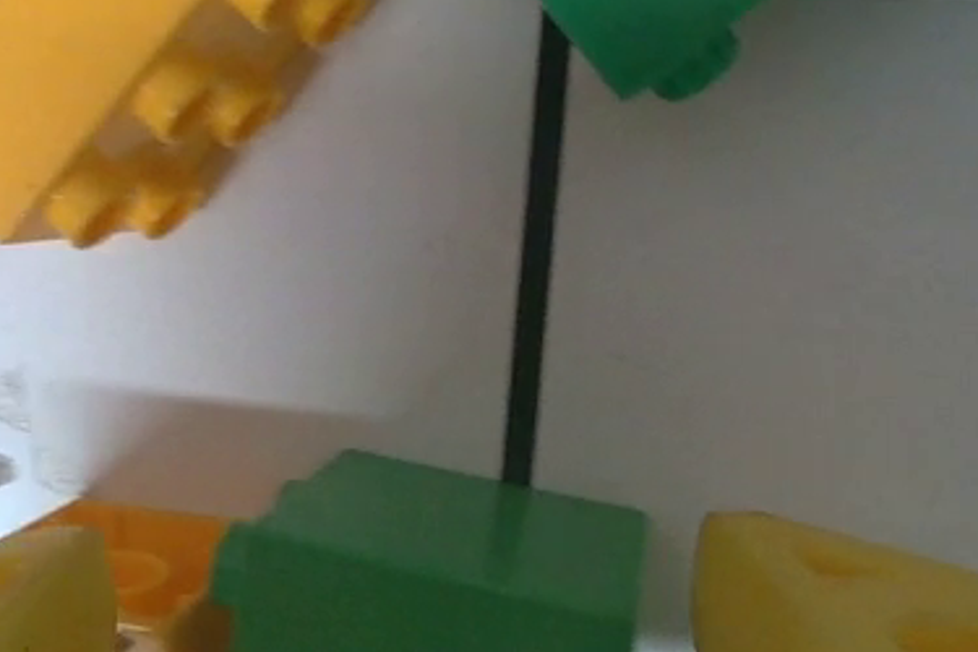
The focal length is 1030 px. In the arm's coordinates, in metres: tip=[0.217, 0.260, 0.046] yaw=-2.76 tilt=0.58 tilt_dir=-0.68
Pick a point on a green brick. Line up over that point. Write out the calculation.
Green brick: at (436, 619)
Going straight down, the gripper lands at: (397, 579)
Offset right in the picture ~ 0.004 m
Offset up in the picture ~ -0.003 m
Picture right, in the arm's axes = (cos(yaw), sin(yaw)) = (cos(-2.76), sin(-2.76)) = (-0.928, -0.372)
Picture up, in the arm's axes = (-sin(yaw), cos(yaw)) = (0.372, -0.928)
Move = offset right * picture right + offset up * picture up = 0.004 * (-0.928, -0.372) + (-0.003) * (0.372, -0.928) = (-0.005, 0.001) m
Target = tip + move = (0.217, 0.260) + (-0.005, 0.001) = (0.212, 0.261) m
Distance to move = sqrt((-0.005)**2 + 0.001**2) = 0.005 m
Lined up before the move (within 0.02 m)? 0.005 < 0.02, so yes
